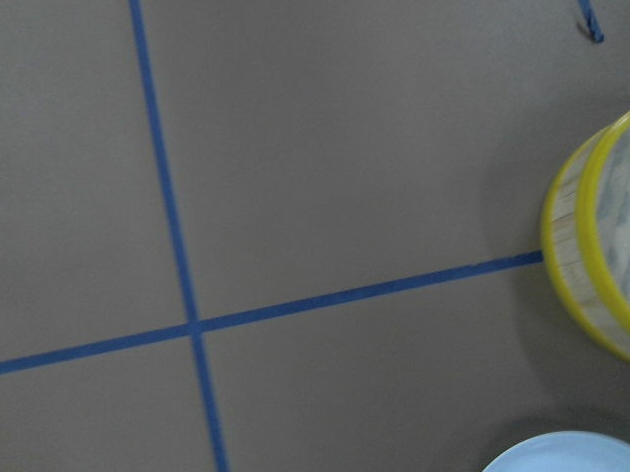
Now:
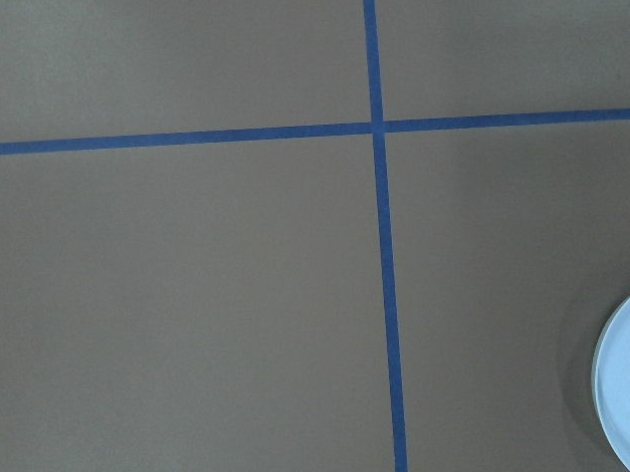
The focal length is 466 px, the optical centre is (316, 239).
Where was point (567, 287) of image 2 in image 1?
out of view
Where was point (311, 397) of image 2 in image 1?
out of view
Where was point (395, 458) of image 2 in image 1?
out of view
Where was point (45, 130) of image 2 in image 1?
out of view
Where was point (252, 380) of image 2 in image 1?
out of view
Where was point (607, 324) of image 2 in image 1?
out of view
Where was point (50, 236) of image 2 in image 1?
out of view
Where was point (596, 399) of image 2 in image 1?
out of view
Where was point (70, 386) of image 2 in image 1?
out of view
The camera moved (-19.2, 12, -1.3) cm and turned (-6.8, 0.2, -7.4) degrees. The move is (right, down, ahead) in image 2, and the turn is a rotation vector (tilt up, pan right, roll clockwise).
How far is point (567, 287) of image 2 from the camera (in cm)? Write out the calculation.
Match in image 1: out of view, so can't triangulate
Depth ≈ 38.3 cm
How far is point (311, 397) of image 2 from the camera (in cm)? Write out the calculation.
Match in image 1: out of view, so can't triangulate
Depth ≈ 37.8 cm
